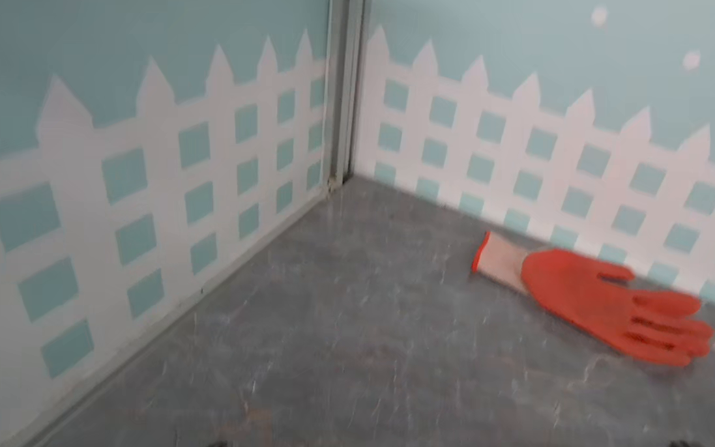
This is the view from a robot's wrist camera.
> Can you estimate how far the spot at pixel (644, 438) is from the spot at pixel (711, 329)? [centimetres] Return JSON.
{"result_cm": 15}
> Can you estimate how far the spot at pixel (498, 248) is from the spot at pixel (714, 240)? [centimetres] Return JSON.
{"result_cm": 25}
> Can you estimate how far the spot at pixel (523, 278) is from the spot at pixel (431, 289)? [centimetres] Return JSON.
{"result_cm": 9}
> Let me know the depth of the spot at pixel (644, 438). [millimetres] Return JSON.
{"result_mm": 275}
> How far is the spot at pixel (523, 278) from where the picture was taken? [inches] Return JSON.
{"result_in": 15}
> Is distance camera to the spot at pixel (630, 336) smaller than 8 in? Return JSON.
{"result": false}
